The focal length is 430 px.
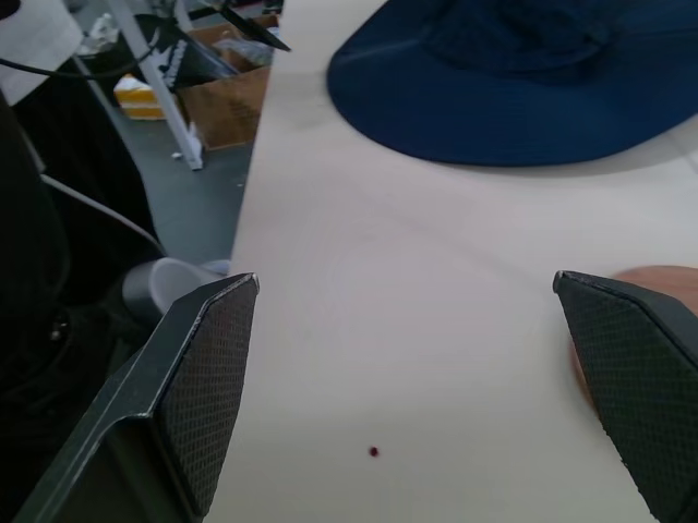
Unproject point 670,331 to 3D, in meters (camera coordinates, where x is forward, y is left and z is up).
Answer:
(0.067, -0.052, -0.011)

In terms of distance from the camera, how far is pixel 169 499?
0.202ft

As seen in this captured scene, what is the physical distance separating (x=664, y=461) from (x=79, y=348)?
38.8 centimetres

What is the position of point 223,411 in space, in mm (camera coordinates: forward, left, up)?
(76, 21, -27)

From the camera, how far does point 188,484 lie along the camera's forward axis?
2.48 inches

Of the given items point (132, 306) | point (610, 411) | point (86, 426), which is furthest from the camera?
point (132, 306)

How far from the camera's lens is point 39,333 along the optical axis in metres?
0.308

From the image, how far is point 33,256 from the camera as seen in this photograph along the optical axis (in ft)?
0.957

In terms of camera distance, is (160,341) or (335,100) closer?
(160,341)

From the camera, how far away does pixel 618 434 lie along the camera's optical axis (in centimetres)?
7.8

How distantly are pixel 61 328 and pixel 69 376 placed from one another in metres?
0.039

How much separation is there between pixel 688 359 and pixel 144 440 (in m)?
0.078

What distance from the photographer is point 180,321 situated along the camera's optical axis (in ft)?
0.233

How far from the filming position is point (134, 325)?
1.408 feet

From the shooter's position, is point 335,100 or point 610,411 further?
point 335,100

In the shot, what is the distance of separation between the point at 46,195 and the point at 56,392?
0.150 meters

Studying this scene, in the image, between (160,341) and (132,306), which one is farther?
(132,306)

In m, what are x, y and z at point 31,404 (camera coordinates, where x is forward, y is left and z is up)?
(0.314, 0.231, -0.106)

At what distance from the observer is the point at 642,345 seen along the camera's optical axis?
0.072 metres

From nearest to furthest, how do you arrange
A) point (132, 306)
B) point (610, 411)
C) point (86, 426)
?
point (86, 426), point (610, 411), point (132, 306)

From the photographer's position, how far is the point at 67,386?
33.4cm

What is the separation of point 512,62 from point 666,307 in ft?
1.336
